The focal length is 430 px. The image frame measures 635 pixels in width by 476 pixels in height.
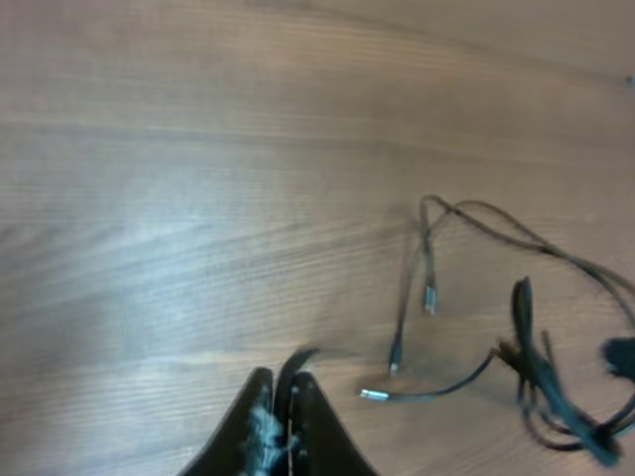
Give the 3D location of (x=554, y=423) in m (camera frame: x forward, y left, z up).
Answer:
(0.616, -0.328, -0.258)

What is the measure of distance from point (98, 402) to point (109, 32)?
1.101ft

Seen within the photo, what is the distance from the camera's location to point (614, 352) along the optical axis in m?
0.281

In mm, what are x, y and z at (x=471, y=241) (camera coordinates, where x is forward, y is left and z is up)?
(582, -202, -4)

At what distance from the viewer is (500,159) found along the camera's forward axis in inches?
24.96

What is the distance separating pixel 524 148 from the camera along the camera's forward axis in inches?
26.07

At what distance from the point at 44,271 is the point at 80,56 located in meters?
0.197

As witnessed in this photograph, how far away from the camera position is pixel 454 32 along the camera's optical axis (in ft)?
1.958

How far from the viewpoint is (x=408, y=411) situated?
1.634 feet

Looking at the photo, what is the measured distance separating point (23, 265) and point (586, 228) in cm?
77.0

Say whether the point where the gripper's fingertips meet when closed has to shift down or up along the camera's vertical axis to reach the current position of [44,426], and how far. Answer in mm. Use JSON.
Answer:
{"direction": "down", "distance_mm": 117}

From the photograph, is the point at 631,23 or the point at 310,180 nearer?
the point at 310,180

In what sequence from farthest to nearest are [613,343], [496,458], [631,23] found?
[631,23] → [496,458] → [613,343]

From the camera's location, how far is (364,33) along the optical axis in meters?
0.541

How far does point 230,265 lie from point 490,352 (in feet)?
1.202

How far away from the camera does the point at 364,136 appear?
1.704 feet

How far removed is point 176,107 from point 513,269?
1.603ft

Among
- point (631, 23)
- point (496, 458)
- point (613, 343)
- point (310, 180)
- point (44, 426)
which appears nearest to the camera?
point (613, 343)

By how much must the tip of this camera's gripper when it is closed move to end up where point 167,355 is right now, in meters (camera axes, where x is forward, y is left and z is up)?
(0.284, 0.128, -0.072)

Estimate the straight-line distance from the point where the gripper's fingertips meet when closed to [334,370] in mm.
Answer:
379

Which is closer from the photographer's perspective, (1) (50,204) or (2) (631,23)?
(1) (50,204)

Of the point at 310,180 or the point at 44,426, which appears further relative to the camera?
the point at 310,180

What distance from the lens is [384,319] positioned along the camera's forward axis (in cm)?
49.8

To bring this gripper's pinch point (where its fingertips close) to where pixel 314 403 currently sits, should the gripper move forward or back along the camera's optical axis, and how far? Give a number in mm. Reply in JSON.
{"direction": "back", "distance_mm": 20}

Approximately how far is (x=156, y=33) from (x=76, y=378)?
329mm

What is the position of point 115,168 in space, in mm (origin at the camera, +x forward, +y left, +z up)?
(377, 183, 63)

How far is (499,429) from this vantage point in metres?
0.563
